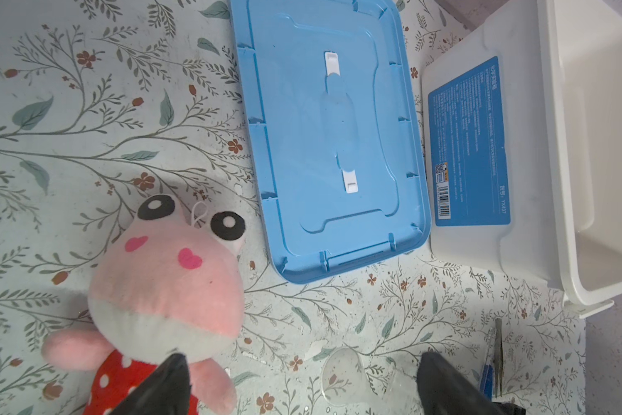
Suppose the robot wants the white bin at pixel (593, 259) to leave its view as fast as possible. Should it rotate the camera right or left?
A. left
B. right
A

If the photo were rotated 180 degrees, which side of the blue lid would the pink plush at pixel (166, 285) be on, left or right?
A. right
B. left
A

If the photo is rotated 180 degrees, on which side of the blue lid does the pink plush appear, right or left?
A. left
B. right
B

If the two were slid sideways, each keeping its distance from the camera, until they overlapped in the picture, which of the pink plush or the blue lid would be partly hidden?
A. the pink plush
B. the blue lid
B

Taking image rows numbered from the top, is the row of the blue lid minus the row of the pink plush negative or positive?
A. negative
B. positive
A

